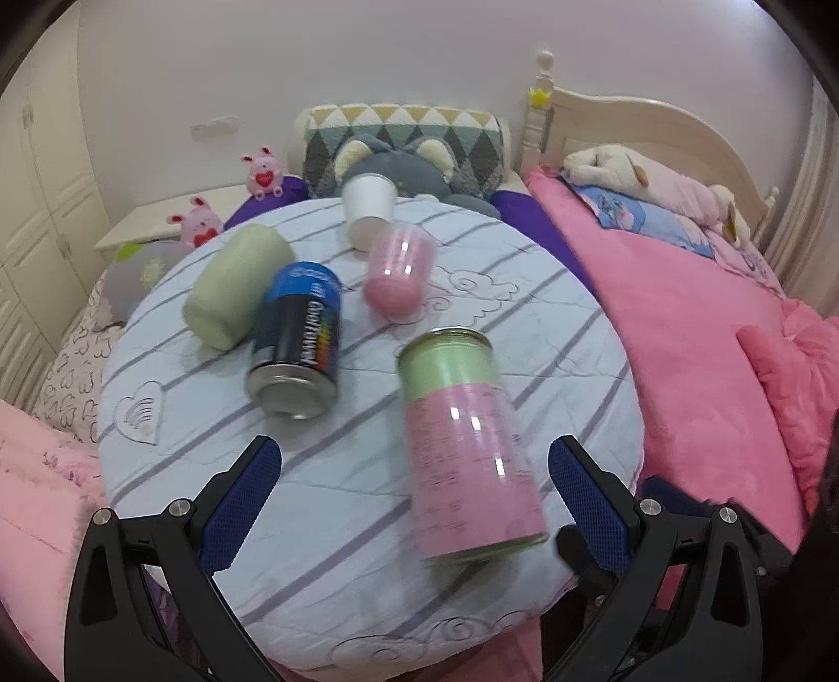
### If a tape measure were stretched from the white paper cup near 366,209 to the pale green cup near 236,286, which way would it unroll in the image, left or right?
left

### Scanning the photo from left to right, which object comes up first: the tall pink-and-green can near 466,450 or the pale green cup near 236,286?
the pale green cup

